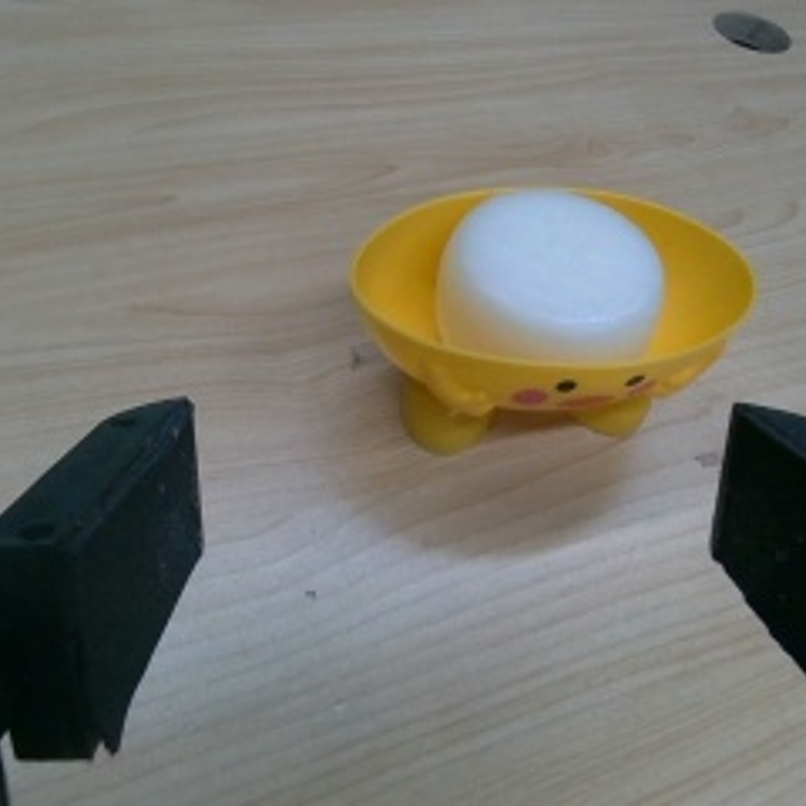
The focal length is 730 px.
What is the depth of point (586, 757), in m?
0.191
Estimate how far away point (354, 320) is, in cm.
27.1
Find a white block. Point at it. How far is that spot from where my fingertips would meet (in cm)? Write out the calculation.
Where the fingertips would meet: pixel (448, 451), depth ~ 11.4 cm
White block: pixel (549, 273), depth ~ 20.4 cm
Ahead = object depth - fingertip depth = 20.4 - 11.4 = 9.0 cm
Right of the fingertips ~ 3.6 cm
Down from the fingertips ~ -4.4 cm
Distance = sqrt(ahead**2 + right**2 + down**2) = sqrt(9.0**2 + 3.6**2 + (-4.4)**2) = 10.6 cm
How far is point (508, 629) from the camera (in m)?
0.209
